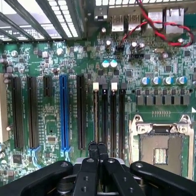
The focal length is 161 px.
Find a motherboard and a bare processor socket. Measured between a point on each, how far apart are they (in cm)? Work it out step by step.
Motherboard: pixel (50, 118), depth: about 20.5 cm
Bare processor socket: pixel (161, 149), depth: about 19.5 cm
Offset in the image plane: about 14.2 cm
Depth offset = 20.5 - 19.5 = 1.0 cm
Straight-line distance = sqrt(offset in the image plane^2 + depth offset^2) = sqrt(14.2^2 + 1.0^2) = 14.2 cm
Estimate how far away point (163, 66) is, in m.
0.19
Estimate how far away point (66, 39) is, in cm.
19.4
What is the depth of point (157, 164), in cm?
19.6
